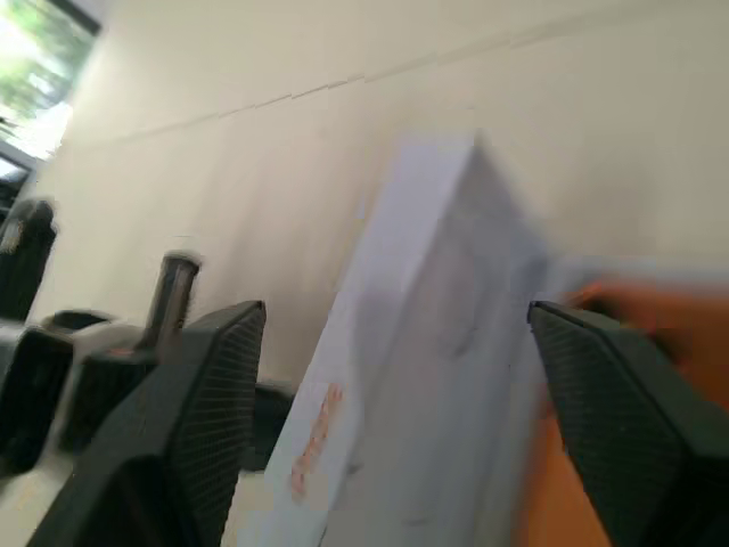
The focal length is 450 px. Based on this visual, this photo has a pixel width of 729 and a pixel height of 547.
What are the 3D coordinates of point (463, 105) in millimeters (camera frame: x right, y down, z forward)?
(52, -84, 224)

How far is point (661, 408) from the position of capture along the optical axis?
0.202 feet

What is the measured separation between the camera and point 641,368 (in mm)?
68

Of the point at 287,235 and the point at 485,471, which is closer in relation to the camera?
the point at 485,471

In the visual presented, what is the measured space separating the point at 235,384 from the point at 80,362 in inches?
4.46

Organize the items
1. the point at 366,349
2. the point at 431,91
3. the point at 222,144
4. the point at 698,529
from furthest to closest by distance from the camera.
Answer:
the point at 222,144
the point at 431,91
the point at 366,349
the point at 698,529

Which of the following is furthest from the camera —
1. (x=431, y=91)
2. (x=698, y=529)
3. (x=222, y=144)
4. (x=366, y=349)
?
(x=222, y=144)

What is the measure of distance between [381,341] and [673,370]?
0.06 metres

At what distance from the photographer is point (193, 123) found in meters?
0.38

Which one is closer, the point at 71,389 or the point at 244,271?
the point at 71,389

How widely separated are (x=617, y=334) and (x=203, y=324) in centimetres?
7.4

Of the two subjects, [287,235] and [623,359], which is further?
[287,235]

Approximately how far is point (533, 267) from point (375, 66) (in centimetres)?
16.9

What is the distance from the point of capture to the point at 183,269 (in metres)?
0.20

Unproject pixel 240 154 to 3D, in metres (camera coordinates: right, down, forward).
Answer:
(-0.085, -0.085, 0.324)

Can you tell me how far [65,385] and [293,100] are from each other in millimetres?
224

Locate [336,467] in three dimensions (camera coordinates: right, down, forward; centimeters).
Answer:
(-0.5, 4.5, 10.3)

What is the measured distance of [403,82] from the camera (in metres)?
0.25

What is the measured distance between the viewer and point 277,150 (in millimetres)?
300

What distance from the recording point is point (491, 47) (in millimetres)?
225

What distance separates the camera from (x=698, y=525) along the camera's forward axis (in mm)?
59

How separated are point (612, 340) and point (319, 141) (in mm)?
233

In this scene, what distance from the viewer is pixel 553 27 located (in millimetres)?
209
